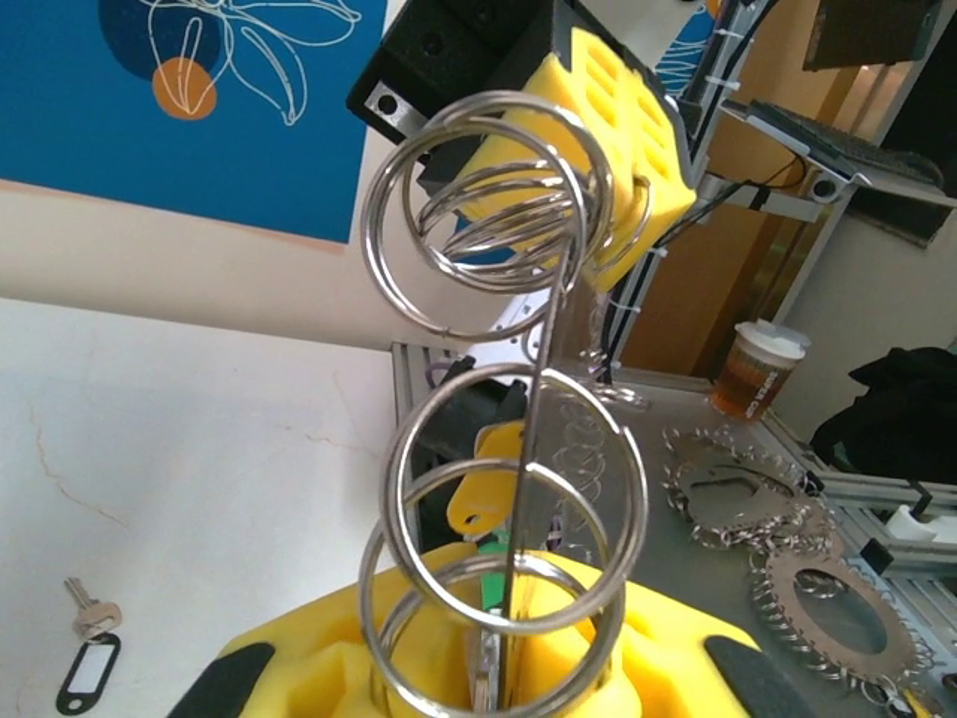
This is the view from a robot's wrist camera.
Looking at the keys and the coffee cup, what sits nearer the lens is the keys.
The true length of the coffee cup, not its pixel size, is 13.4 cm.
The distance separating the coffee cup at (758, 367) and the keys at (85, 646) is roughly 77.8 cm.
